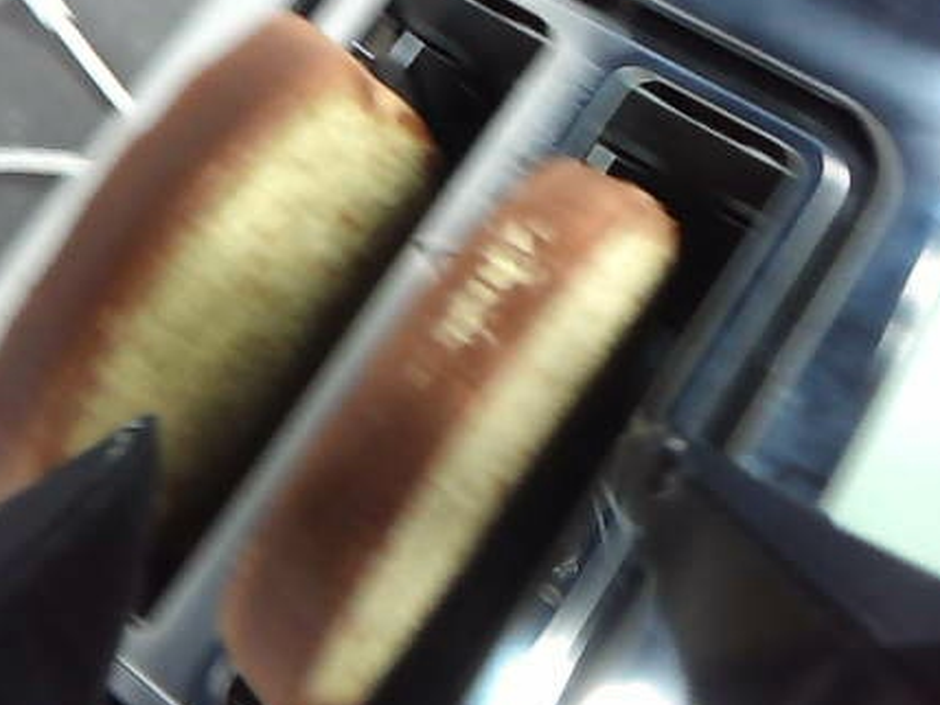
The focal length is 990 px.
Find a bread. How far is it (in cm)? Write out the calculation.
Pixel: (373, 524)
Edge pixels: (257, 694), (612, 180)
Size in pixels = sqrt((612 - 257)**2 + (694 - 180)**2) = 625 px
True size ~ 9.5 cm
Depth = focal length * true size / size in pixels = 990 * 9.5 / 625 = 15.0 cm
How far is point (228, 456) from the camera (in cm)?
19.3
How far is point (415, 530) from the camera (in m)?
0.139
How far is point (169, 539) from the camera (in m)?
0.190
